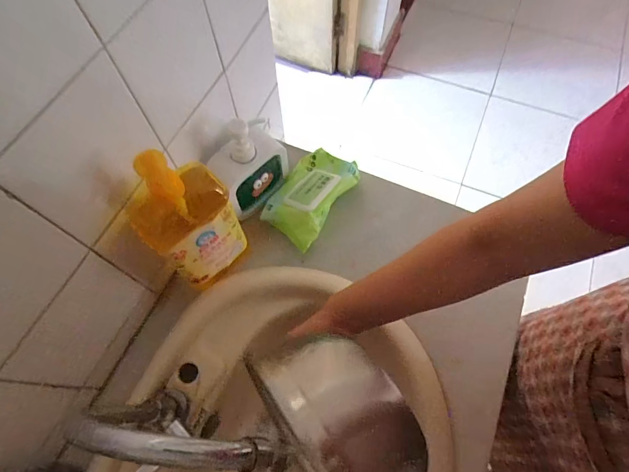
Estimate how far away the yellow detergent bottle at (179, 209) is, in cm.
47.9
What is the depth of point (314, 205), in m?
0.598
